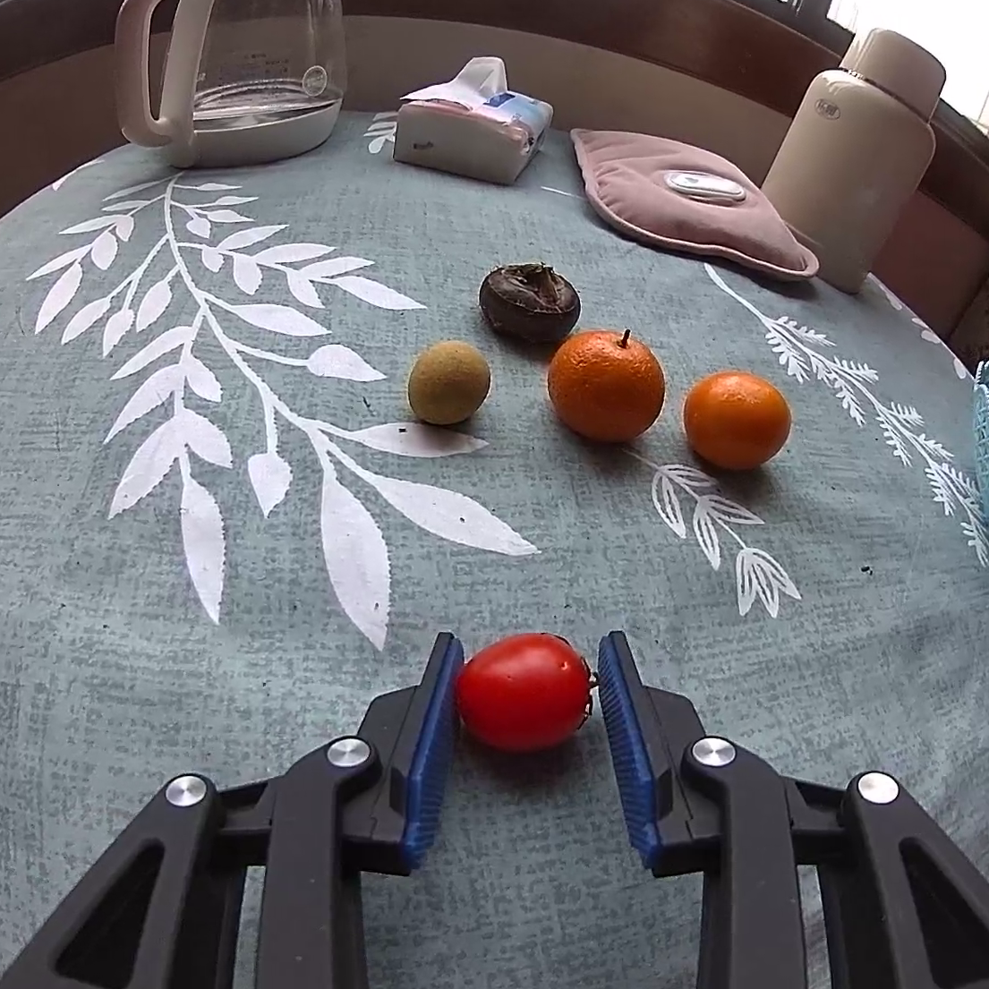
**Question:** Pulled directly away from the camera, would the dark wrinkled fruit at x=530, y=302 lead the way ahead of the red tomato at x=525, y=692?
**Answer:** yes

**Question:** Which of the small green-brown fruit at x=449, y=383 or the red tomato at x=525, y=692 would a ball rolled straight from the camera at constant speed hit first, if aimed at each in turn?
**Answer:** the red tomato

